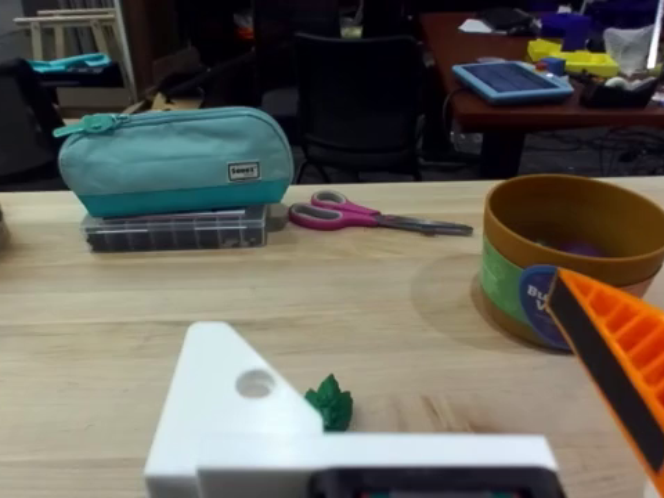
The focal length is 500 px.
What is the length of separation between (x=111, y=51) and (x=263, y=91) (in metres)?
1.37

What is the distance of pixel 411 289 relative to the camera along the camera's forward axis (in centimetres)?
48.1

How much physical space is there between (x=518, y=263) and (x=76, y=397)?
13.57 inches

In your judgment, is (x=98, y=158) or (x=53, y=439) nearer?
(x=53, y=439)

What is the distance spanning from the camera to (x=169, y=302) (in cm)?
46.4

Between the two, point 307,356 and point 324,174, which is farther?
point 324,174

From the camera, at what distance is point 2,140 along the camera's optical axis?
1.12 metres

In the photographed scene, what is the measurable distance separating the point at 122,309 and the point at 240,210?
0.17 metres

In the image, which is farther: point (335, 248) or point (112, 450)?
point (335, 248)

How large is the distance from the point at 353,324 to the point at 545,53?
60.07 inches

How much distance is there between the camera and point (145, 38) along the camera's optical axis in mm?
3195

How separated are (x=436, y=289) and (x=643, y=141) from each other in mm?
3355

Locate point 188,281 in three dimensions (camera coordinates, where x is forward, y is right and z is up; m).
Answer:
(0.491, -0.141, -0.032)

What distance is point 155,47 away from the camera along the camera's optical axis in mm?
3294

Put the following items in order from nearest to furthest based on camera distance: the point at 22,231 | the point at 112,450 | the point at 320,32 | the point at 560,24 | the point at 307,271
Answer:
the point at 112,450, the point at 307,271, the point at 22,231, the point at 560,24, the point at 320,32

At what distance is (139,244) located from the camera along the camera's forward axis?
20.99 inches

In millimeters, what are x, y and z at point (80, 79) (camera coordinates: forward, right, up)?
(3032, -1526, 1029)

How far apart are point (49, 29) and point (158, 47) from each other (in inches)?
27.25

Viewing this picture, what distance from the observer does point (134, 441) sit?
13.33 inches

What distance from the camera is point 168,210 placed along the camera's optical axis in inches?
21.31

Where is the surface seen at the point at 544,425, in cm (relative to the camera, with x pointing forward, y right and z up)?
(35.2, 14.7, -12.2)

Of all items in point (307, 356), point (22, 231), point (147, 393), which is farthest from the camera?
point (22, 231)

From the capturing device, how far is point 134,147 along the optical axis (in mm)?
515
